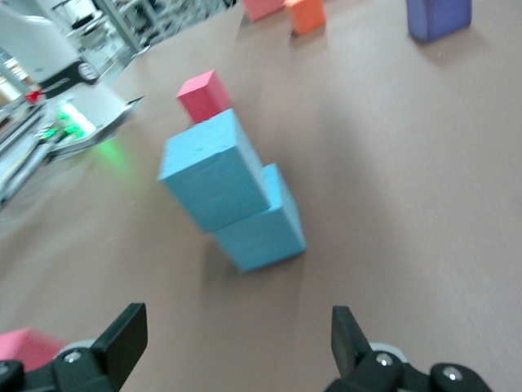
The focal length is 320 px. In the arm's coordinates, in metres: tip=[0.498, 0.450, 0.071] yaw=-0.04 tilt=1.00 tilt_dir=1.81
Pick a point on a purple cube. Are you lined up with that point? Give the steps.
Purple cube: at (432, 18)
Where the gripper would land if it went straight down: (294, 365)
Offset right in the picture ≈ 0.239 m
Offset up in the picture ≈ 0.376 m
Picture right, in the arm's axes = (cos(yaw), sin(yaw)) = (cos(-0.04), sin(-0.04)) = (0.999, -0.040)
Picture up, in the arm's axes = (-sin(yaw), cos(yaw)) = (0.040, 0.999)
Move = offset right × picture right + offset up × picture up = 0.239 × (0.999, -0.040) + 0.376 × (0.040, 0.999) = (0.254, 0.366) m
Goal = tip + move = (0.498, 0.450) + (0.254, 0.366) = (0.752, 0.816) m
Distance to move = √(0.254² + 0.366²) = 0.446 m
Lined up (within 0.02 m)? 0.446 ≥ 0.02, so no
